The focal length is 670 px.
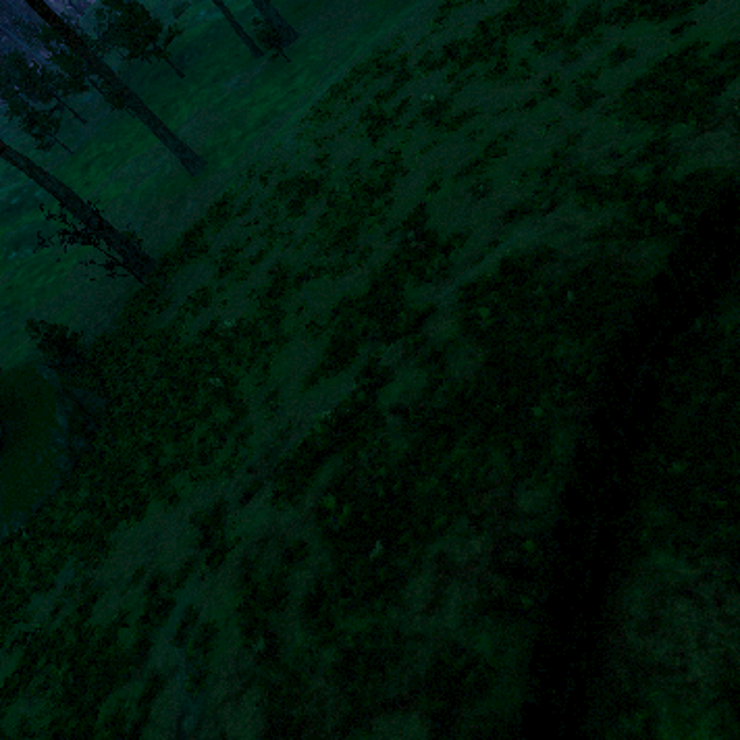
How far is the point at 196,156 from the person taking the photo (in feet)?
144

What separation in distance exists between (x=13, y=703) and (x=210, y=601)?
8213mm

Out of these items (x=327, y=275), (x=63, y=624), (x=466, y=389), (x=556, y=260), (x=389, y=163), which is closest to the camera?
(x=466, y=389)

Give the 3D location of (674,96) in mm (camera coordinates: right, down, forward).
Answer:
(7384, -6606, 15758)

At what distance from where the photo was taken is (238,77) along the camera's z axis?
53969 mm

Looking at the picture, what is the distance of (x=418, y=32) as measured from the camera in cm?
3317

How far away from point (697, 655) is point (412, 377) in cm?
722

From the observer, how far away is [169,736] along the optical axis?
1176cm

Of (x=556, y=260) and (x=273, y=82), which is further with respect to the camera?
(x=273, y=82)

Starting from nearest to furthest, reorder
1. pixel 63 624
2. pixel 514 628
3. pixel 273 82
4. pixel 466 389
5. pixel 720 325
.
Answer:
pixel 514 628
pixel 720 325
pixel 466 389
pixel 63 624
pixel 273 82

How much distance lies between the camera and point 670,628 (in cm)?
719

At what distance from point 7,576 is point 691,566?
23.9m

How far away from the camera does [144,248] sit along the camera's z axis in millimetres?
41775

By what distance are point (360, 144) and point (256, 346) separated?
36.7 feet

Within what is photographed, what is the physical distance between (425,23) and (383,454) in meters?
28.8

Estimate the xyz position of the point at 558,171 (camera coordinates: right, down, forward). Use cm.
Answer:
(493, -517, 1711)

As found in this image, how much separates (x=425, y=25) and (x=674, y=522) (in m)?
31.5

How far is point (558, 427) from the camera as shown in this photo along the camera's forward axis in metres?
10.2

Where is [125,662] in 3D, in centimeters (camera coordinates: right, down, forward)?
(-541, 652, 1510)

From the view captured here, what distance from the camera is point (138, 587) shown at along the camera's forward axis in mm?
17071

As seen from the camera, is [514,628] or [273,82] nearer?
[514,628]

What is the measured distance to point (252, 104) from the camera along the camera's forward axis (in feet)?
153

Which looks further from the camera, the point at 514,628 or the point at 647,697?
the point at 514,628
